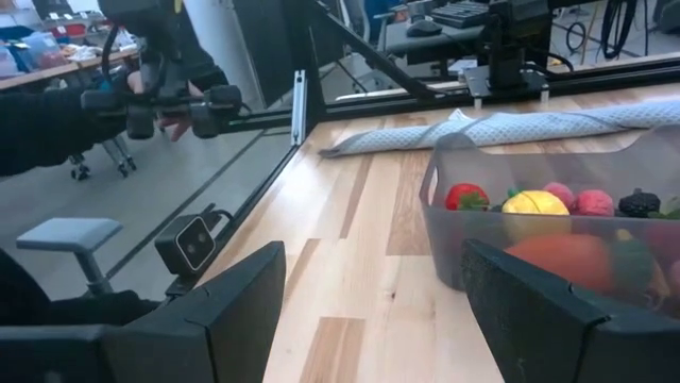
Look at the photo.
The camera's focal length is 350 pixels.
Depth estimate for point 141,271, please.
Approximately 1841 millimeters
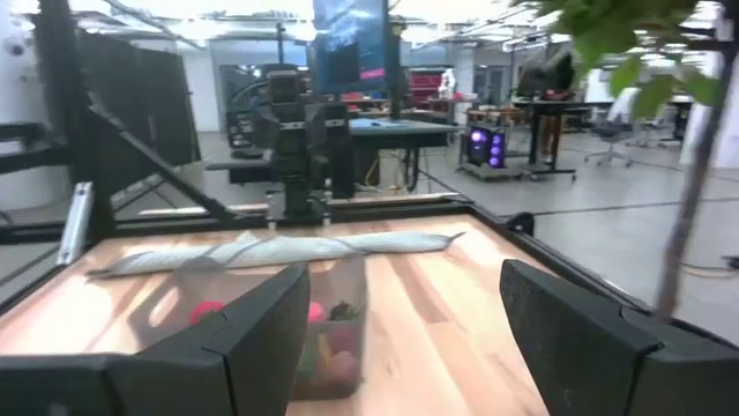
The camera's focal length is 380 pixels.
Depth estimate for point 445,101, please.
Approximately 5340 millimeters
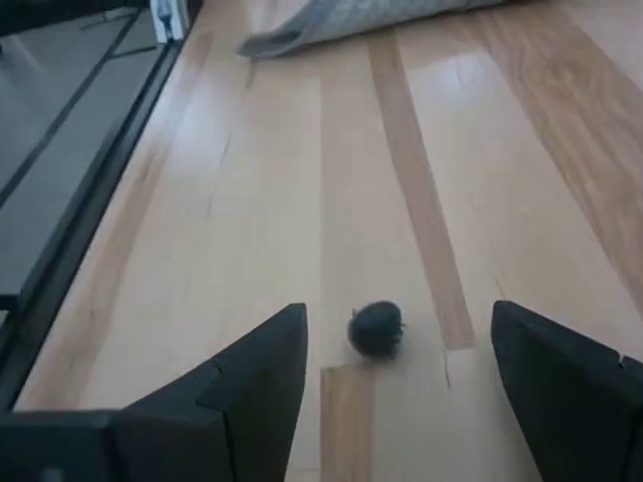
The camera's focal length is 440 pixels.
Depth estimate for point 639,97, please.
Approximately 162 millimeters
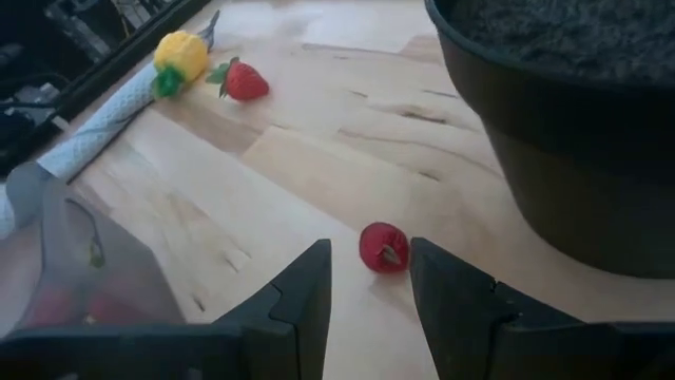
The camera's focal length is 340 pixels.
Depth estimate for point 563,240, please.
Approximately 121 millimeters
